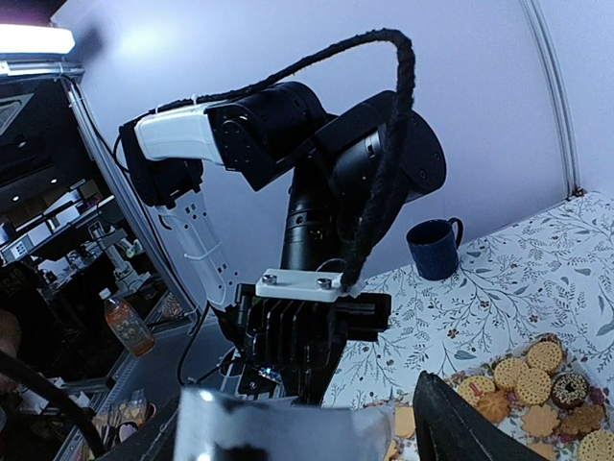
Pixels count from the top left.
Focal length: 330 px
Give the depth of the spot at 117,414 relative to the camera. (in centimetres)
about 50.6cm

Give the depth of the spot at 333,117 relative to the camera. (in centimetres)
about 26.8cm

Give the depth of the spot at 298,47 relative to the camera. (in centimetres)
about 56.5cm

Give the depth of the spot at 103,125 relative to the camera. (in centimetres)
about 64.1cm

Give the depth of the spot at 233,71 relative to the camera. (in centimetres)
about 59.0cm

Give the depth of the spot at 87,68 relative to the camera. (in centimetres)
about 58.7cm

